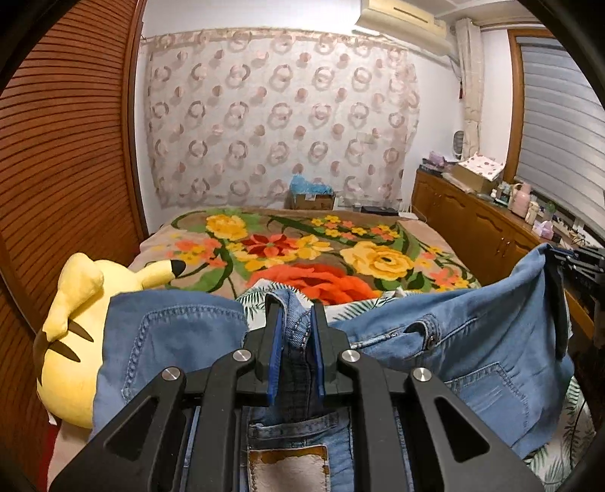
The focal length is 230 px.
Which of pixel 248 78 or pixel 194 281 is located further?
pixel 248 78

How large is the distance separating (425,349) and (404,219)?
1327 mm

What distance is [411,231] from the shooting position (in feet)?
3.70

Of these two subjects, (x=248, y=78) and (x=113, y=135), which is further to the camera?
(x=248, y=78)

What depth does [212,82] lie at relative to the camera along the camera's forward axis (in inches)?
48.24

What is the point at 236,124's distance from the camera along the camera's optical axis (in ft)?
4.65

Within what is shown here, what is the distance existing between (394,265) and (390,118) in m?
1.32

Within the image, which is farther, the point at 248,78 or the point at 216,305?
the point at 248,78

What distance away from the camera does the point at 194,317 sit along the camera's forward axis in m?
0.17

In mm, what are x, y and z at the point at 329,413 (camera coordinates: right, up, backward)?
(21, -99, -121)

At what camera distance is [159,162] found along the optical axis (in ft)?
4.79

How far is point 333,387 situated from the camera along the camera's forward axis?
0.211ft

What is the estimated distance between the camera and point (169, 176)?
153.0 centimetres

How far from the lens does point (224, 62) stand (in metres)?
1.16

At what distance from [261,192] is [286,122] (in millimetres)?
552

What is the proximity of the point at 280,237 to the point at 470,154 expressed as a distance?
165.9 centimetres

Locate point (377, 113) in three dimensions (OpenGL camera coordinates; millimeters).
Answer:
(613, 1063, -1459)

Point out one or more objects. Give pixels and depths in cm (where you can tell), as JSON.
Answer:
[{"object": "floral blanket", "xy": [303, 246], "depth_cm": 87.6}, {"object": "yellow plush toy", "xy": [68, 341]}, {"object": "back pocket", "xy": [166, 341], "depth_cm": 15.7}, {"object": "slatted wooden doors", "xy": [57, 170]}]
